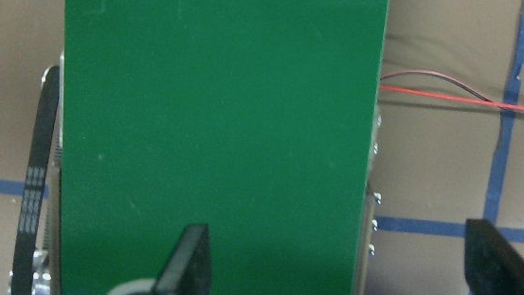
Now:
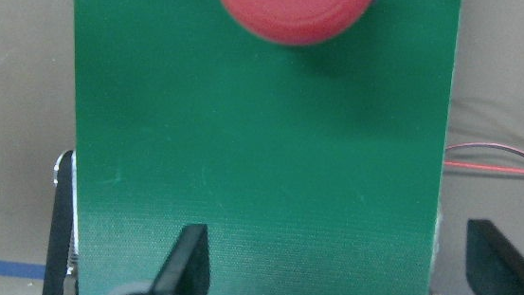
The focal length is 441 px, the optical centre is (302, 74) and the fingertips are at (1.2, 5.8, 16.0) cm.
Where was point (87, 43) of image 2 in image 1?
out of view
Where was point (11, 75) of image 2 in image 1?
[3, 1]
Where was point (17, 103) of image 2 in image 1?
[7, 27]
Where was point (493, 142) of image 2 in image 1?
[432, 71]
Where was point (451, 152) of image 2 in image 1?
[392, 80]
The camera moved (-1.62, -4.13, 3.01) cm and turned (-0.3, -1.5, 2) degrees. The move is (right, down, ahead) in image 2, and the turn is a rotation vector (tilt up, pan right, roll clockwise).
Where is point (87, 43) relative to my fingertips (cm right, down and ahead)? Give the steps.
Same point in image 1: out of view, so can't triangulate
Depth by eye ≈ 17.2 cm
Right of the camera = (x − centre x) × depth / focal length = (87 − 302) × 17.2 / 441 = -8.4 cm
Down from the camera = (y − centre y) × depth / focal length = (43 − 74) × 17.2 / 441 = -1.2 cm
From the fingertips = (right, down, depth) − fingertips = (-8.4, -1.2, 17.2) − (1.2, 5.8, 16.0) = (-9.6, -7.0, 1.2) cm
Between the fingers? no
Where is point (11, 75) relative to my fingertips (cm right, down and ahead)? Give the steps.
Same point in image 1: (3, 1)
Lens distortion: small
Corrected for the turn = (3, 1) rotated by (0.3, 1.5, -2) degrees = (17, 10)
Shift in y = 10 − 75 = -65 px
Pixels from centre = 10 − 74 = -64 px
Depth = (focal length × move down − pixels from centre × move ahead) / shift = (441 × (-4.13) − (-64) × 3.01) / (-65) = (-1821.33 − (-192.64)) / (-65) = -1628.69 / (-65) = 25.1 cm
Right of the camera = (x − centre x) × depth / focal length = (11 − 302) × 25.1 / 441 = -16.6 cm
Down from the camera = (y − centre y) × depth / focal length = (75 − 74) × 25.1 / 441 = 0.1 cm
From the fingertips = (right, down, depth) − fingertips = (-16.6, 0.1, 25.1) − (1.2, 5.8, 16.0) = (-17.8, -5.7, 9.1) cm
Between the fingers? no
